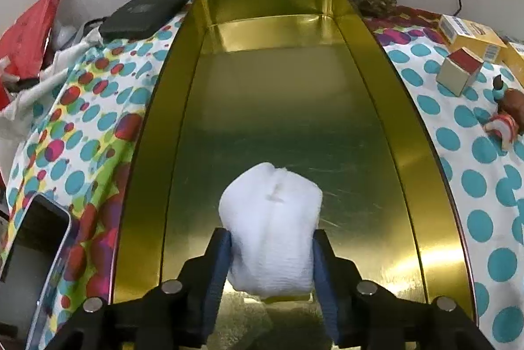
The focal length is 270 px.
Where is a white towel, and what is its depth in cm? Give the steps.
Pixel: (269, 208)
Endpoints: (259, 296), (274, 167)
Size in pixels = √((274 − 259)² + (296 − 167)²) = 130 px
True size ≈ 5.8 cm
Distance from the camera = focal length × true size ÷ size in pixels = 270 × 5.8 ÷ 130 = 12.0 cm
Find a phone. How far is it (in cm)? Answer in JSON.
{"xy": [42, 221], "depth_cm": 15.8}
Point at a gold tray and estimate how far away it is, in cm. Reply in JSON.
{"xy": [274, 72], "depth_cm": 23.3}
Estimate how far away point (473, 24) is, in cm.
23.6
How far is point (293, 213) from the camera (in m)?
0.11
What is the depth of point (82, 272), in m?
0.14
